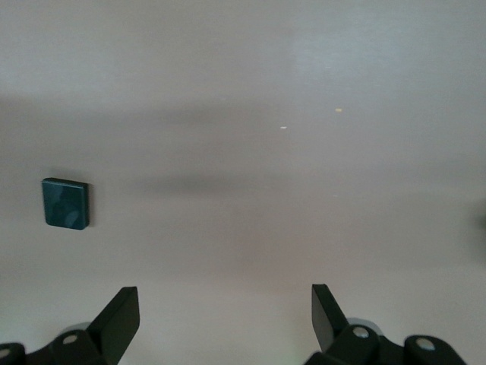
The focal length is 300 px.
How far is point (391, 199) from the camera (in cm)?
46.1
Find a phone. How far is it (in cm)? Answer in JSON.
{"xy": [66, 203], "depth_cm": 49.0}
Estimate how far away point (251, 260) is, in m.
0.517
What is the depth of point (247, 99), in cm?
42.9
